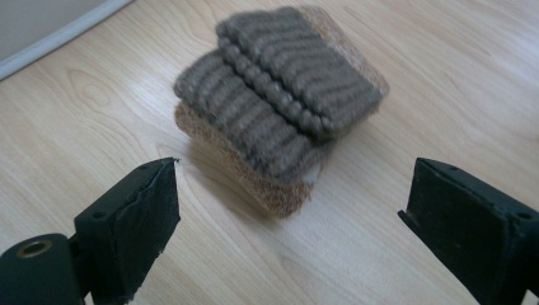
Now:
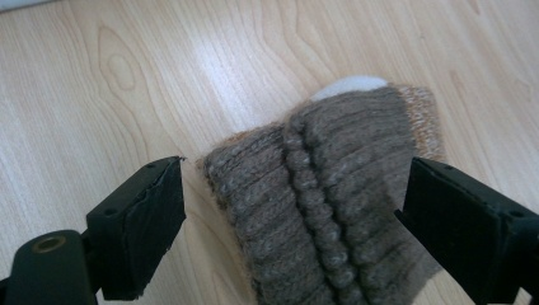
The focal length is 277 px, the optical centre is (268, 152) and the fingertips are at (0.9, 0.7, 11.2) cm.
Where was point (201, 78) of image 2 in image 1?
[159, 77]
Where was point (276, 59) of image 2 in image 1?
[209, 44]
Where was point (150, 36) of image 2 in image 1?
[109, 63]
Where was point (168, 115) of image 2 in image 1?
[144, 110]
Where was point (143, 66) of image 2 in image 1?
[111, 85]
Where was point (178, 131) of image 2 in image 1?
[156, 118]
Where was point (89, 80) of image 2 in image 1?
[73, 109]
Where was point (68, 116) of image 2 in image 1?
[66, 139]
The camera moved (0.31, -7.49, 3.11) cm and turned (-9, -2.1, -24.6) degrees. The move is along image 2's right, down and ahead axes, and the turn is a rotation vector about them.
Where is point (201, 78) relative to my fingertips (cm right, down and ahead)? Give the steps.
Match in image 1: (159, 77)
Lens distortion: small
Without the rotation = (159, 77) rotated by (9, 2.1, 24.6) degrees = (216, -10)
Parallax in y = -10 - 78 = -88 px
Pixels from centre = -10 - 152 = -162 px
Depth = (focal length * move down - pixels from centre * move ahead) / parallax = (277 * (-7.49) - (-162) * 3.11) / (-88) = (-2074.73 - (-503.82)) / (-88) = -1570.91 / (-88) = 17.9 cm
Right of the camera = (x - centre x) * depth / focal length = (201 - 268) * 17.9 / 277 = -4.3 cm
Down from the camera = (y - centre y) * depth / focal length = (78 - 152) * 17.9 / 277 = -4.8 cm
Offset = (right, down, depth) - fingertips = (-4.3, -4.8, 17.9) - (0.9, 0.7, 11.2) = (-5.2, -5.5, 6.7) cm
Between the fingers? no
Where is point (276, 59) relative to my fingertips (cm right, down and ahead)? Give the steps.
Match in image 1: (209, 44)
Lens distortion: small
Without the rotation = (209, 44) rotated by (9, 2.1, 24.6) degrees = (279, -22)
Parallax in y = -22 - 59 = -81 px
Pixels from centre = -22 - 152 = -174 px
Depth = (focal length * move down - pixels from centre * move ahead) / parallax = (277 * (-7.49) - (-174) * 3.11) / (-81) = (-2074.73 - (-541.14)) / (-81) = -1533.59 / (-81) = 18.9 cm
Right of the camera = (x - centre x) * depth / focal length = (276 - 268) * 18.9 / 277 = 0.5 cm
Down from the camera = (y - centre y) * depth / focal length = (59 - 152) * 18.9 / 277 = -6.3 cm
Offset = (right, down, depth) - fingertips = (0.5, -6.3, 18.9) - (0.9, 0.7, 11.2) = (-0.4, -7.0, 7.7) cm
Between the fingers? no
